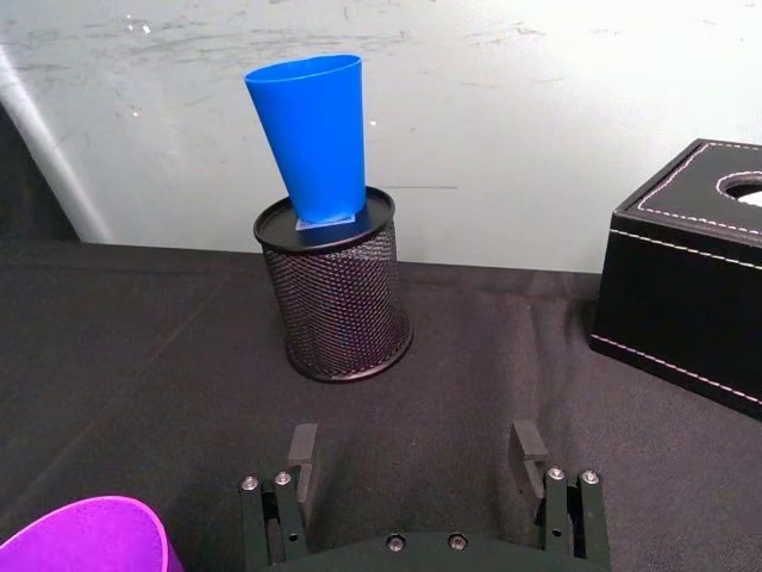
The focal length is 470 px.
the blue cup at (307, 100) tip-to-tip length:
9.4 cm.
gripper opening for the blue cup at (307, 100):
5.0 cm.
